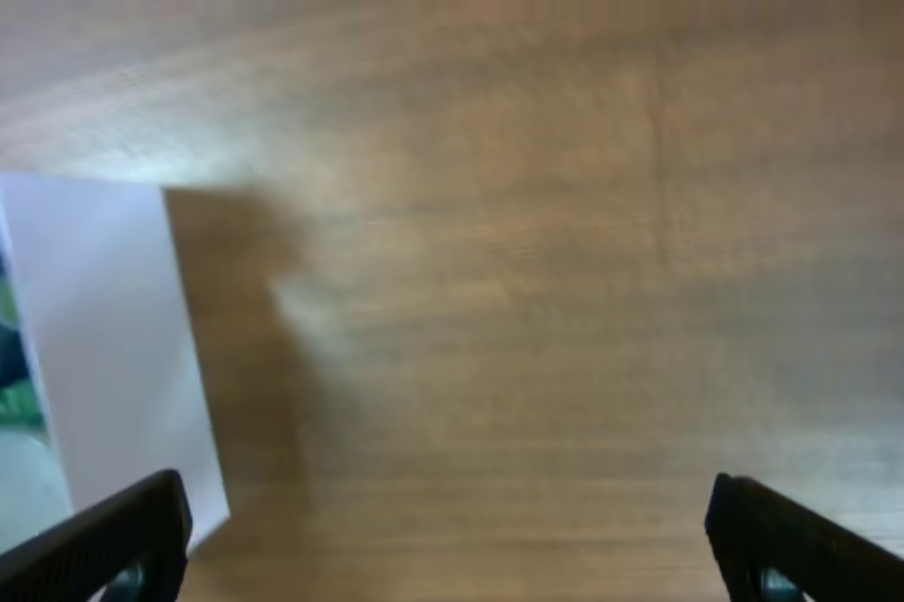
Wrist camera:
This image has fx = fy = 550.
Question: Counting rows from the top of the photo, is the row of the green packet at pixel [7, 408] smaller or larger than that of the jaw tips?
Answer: Smaller

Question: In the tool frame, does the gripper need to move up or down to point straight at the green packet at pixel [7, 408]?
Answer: Down

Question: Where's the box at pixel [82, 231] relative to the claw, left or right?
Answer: Left

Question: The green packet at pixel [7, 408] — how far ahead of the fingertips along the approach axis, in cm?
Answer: 11.4 cm

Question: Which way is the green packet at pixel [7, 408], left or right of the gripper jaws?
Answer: Left

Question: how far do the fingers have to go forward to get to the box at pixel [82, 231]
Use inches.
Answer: 6.1 in

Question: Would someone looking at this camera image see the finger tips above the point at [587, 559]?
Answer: Yes

